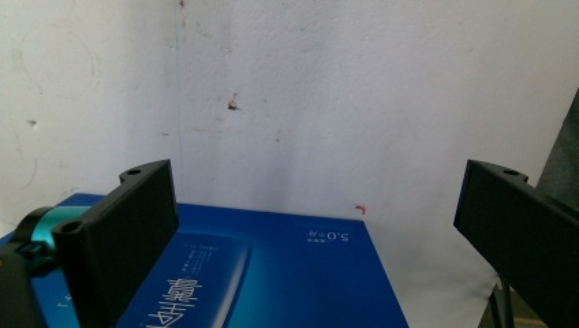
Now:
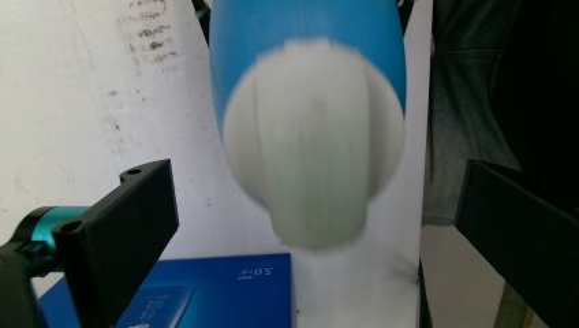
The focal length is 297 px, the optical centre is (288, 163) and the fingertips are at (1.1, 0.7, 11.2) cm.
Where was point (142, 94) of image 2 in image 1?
out of view
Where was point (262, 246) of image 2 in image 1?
[332, 207]
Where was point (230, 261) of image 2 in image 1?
[294, 219]
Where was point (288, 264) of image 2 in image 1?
[365, 233]
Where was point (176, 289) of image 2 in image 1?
[227, 240]
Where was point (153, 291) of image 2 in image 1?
[194, 239]
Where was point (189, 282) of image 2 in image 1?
[243, 235]
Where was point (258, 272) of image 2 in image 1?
[332, 237]
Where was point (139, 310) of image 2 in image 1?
[178, 261]
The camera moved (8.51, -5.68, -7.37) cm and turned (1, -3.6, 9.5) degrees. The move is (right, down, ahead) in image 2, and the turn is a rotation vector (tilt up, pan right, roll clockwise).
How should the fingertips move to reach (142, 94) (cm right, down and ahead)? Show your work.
Same point in image 1: out of view, so can't triangulate
Depth by eye ≈ 26.9 cm
Right of the camera = (x − centre x) × depth / focal length = (142 − 288) × 26.9 / 297 = -13.2 cm
Down from the camera = (y − centre y) × depth / focal length = (94 − 163) × 26.9 / 297 = -6.2 cm
From the fingertips = (right, down, depth) − fingertips = (-13.2, -6.2, 26.9) − (1.1, 0.7, 11.2) = (-14.3, -6.9, 15.7) cm
Between the fingers? no
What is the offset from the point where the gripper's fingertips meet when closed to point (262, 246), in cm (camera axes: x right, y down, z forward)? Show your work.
Same point in image 1: (332, 207)
Lens distortion: small
Without the rotation = (332, 207) rotated by (-1, 3.6, -9.5) degrees = (359, 203)
Shift in x = 359 − 262 = 97 px
Pixels from centre = 359 − 288 = 71 px
Depth = (focal length × move right − pixels from centre × move ahead) / shift = (297 × 8.51 − 71 × (-7.37)) / 97 = (2527.47 − (-523.27)) / 97 = 3050.74 / 97 = 31.5 cm
Right of the camera = (x − centre x) × depth / focal length = (262 − 288) × 31.5 / 297 = -2.8 cm
Down from the camera = (y − centre y) × depth / focal length = (246 − 163) × 31.5 / 297 = 8.8 cm
From the fingertips = (right, down, depth) − fingertips = (-2.8, 8.8, 31.5) − (1.1, 0.7, 11.2) = (-3.9, 8.1, 20.3) cm
Between the fingers? no
